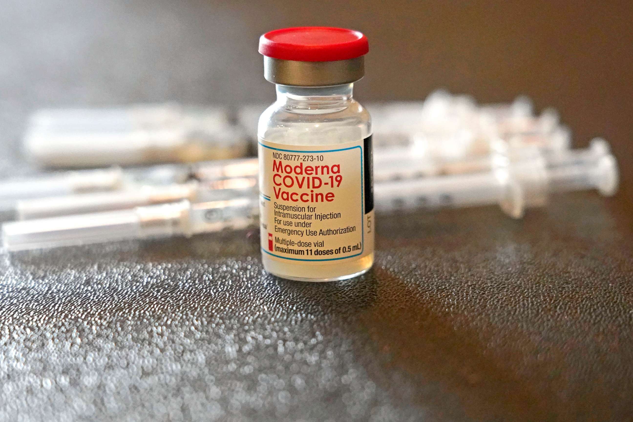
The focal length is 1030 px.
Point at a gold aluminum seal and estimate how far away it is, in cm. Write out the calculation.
Pixel: (313, 72)
Opposite edges: (264, 72), (364, 72)
Apparent span = 364 − 264 = 100 px
True span ≈ 1.9 cm
Depth = focal length × true span / apparent span = 1030 × 1.9 / 100 = 19.6 cm
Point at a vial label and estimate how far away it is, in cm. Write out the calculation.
Pixel: (316, 202)
Opposite edges: (312, 146), (321, 262)
Apparent span = √((321 − 312)² + (262 − 146)²) = 116 px
True span ≈ 2.4 cm
Depth = focal length × true span / apparent span = 1030 × 2.4 / 116 = 21.3 cm
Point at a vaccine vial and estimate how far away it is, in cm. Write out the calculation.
Pixel: (314, 156)
Opposite edges: (312, 27), (318, 279)
Apparent span = √((318 − 312)² + (279 − 27)²) = 252 px
True span ≈ 5.1 cm
Depth = focal length × true span / apparent span = 1030 × 5.1 / 252 = 20.8 cm
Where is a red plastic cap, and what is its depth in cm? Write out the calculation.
Pixel: (314, 44)
Opposite edges: (259, 44), (368, 44)
Apparent span = 368 − 259 = 109 px
True span ≈ 2.1 cm
Depth = focal length × true span / apparent span = 1030 × 2.1 / 109 = 19.8 cm
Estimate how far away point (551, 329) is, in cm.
20.3
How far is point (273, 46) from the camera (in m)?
0.200
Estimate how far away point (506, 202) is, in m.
0.262
